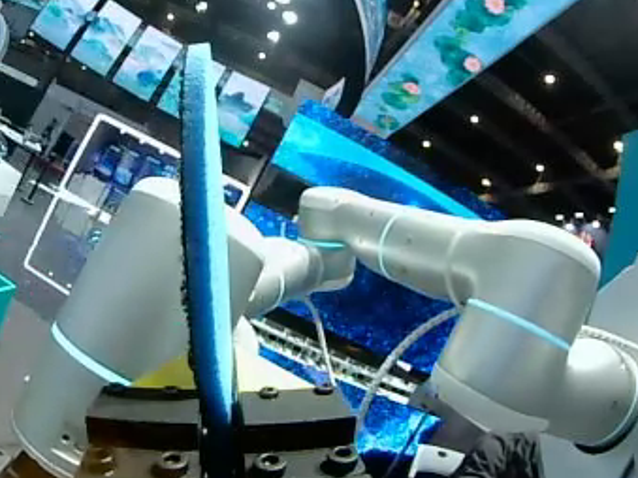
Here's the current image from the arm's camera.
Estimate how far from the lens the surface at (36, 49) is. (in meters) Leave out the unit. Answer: 4.76
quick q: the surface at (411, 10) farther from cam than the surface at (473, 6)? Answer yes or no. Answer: yes
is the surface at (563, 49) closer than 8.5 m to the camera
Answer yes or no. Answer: yes
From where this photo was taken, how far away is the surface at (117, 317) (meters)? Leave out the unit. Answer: 0.18
